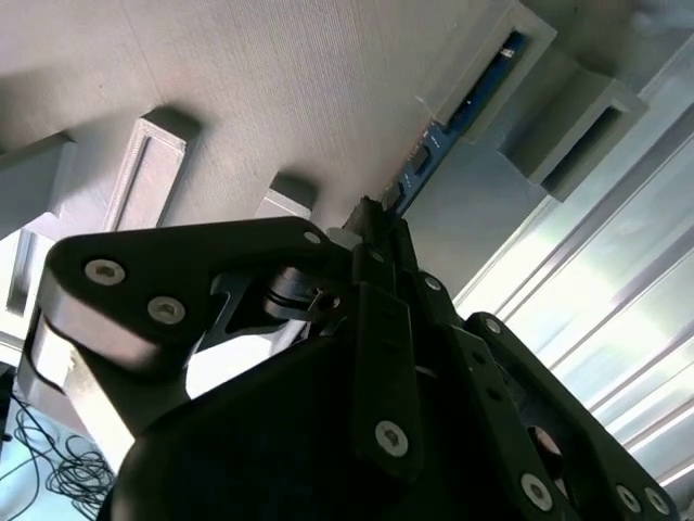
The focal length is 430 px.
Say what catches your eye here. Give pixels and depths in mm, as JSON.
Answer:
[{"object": "fixture", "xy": [285, 204], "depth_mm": 152}]

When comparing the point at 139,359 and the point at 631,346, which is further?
the point at 631,346

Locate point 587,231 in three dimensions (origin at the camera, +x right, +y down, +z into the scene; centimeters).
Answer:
(9.7, -1.0, 17.1)

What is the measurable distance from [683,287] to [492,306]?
8.1 centimetres

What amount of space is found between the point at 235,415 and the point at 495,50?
0.361 ft

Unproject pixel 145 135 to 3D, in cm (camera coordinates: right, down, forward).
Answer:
(-6.6, -4.0, 14.0)

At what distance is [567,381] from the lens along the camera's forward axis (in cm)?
21.4

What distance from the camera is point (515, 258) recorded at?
0.18 meters

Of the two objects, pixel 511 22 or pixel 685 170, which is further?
pixel 685 170

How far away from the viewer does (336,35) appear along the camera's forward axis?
13.3 centimetres

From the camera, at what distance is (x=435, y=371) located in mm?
99

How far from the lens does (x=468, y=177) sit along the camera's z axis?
0.505 feet

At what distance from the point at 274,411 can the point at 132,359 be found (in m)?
0.03

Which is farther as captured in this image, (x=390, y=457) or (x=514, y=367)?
(x=514, y=367)

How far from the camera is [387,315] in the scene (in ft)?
0.32

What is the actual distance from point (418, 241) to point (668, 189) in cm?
9.7

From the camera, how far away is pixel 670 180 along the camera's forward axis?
15.9 cm

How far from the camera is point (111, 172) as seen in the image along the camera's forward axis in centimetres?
15.9
